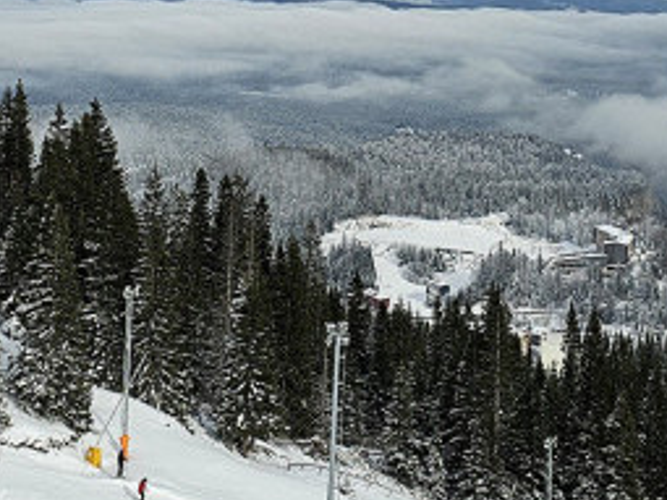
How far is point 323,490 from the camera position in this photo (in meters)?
72.2

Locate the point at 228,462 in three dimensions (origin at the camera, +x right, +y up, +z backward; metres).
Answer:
(-5.26, -10.75, -72.15)

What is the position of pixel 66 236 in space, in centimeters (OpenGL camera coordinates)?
(-1404, 72, -7514)

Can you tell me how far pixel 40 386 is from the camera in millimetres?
68927

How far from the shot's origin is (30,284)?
73.9 metres

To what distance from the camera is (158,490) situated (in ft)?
187

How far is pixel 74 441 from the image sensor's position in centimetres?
6810

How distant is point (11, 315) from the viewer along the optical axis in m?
81.0

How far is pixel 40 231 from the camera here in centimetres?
7939

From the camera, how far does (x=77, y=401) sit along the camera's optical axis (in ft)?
227

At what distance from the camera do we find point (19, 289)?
7968 centimetres

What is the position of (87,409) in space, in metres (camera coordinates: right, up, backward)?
(-11.96, -7.78, -69.73)
